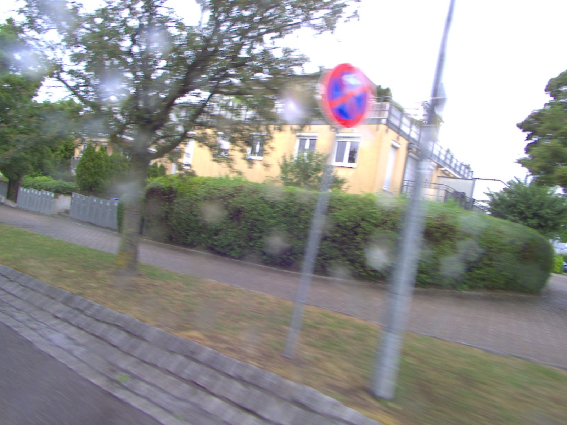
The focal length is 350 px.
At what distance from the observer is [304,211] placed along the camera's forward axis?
30.4 ft

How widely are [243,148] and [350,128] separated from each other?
3130 millimetres

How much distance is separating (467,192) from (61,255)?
64.6 ft

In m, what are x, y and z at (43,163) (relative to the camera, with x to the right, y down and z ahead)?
(-8.06, -1.57, 12.00)

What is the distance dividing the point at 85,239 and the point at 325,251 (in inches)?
309

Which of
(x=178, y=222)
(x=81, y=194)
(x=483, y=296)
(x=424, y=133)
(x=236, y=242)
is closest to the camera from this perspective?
(x=424, y=133)

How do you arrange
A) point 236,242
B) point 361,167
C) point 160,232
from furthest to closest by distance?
point 361,167
point 160,232
point 236,242

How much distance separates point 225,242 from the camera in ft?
35.3

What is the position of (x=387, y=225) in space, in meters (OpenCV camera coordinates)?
(2.56, 0.32, 8.57)

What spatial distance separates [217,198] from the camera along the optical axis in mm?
10854

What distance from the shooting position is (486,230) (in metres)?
8.43

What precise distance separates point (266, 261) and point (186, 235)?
129 inches

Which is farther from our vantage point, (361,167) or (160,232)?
(361,167)

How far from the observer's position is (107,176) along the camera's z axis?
2058 centimetres

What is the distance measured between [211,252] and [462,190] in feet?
50.7

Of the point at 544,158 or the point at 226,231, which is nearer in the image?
the point at 544,158

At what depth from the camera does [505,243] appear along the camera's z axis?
27.8 feet

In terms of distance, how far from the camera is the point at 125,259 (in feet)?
18.2

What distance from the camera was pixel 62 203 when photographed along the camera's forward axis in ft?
62.7

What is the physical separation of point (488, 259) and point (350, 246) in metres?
3.40

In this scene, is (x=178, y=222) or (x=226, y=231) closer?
(x=226, y=231)

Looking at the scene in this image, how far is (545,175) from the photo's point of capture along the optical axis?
27.6ft

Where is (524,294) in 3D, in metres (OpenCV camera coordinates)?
(6.81, 2.22, 9.63)
